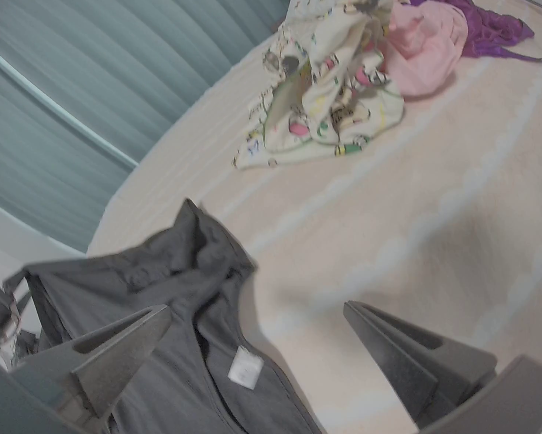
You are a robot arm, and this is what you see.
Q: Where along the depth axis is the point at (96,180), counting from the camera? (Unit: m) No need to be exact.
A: I'd say 1.24 m.
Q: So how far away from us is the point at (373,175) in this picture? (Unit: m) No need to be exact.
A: Roughly 0.16 m.
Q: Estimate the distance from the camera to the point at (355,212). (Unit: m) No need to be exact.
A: 0.15 m or so.
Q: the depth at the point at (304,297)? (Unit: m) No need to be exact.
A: Roughly 0.14 m from the viewpoint.
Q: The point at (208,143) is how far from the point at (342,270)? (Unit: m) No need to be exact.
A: They're about 0.40 m apart.
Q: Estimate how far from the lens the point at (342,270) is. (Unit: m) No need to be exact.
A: That's 0.13 m.
